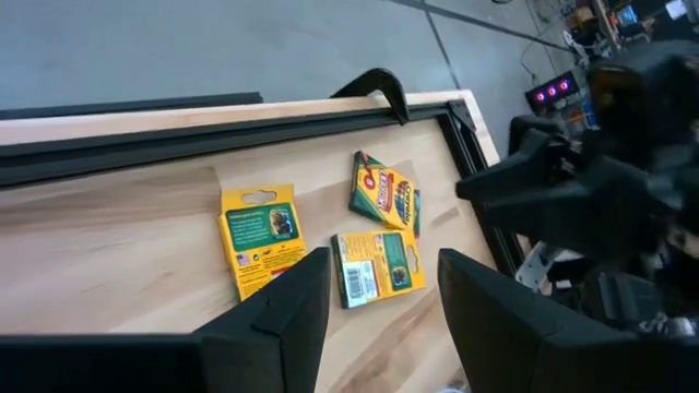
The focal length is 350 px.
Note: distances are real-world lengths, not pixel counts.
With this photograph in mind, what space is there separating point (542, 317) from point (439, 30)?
10.155ft

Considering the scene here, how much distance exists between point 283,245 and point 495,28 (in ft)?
13.91

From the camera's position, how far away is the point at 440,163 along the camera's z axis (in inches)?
21.22

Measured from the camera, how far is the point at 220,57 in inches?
52.37

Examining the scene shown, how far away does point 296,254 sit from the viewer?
1.002 ft

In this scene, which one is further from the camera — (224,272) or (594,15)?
(594,15)

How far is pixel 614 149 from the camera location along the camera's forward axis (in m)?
0.22

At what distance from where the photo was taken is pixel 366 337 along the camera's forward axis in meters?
0.35

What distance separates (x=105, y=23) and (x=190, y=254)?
1205 millimetres

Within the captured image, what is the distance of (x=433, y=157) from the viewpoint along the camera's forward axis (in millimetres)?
529

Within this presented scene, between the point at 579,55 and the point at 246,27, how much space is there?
580.2cm

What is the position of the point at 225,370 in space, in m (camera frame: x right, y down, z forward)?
(-0.015, 0.020, 0.040)

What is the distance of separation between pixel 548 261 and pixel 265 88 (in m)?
1.21

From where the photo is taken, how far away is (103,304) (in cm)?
21.5

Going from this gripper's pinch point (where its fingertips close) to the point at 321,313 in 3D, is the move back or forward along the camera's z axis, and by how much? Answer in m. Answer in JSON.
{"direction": "back", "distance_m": 0.020}

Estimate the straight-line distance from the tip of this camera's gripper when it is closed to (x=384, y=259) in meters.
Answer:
0.28

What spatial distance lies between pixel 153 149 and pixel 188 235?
6.6 centimetres

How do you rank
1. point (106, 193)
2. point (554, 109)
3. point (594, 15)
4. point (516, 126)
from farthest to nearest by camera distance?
point (594, 15), point (554, 109), point (516, 126), point (106, 193)

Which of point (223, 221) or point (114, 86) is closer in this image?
point (223, 221)

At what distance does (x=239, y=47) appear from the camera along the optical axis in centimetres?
140.4

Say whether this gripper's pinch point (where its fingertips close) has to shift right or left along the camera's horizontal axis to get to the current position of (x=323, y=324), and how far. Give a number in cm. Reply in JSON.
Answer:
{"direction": "left", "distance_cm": 1.8}

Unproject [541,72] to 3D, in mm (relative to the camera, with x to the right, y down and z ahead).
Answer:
(2422, -1635, 4509)

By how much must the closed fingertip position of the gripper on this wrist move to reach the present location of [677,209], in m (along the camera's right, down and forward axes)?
(0.146, -0.015, 0.059)

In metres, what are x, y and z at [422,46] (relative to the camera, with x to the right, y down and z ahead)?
(0.491, -1.085, 2.490)

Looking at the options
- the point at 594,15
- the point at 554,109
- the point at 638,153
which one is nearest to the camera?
the point at 638,153

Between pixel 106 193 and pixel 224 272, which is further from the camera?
pixel 224 272

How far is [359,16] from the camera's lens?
6.746 feet
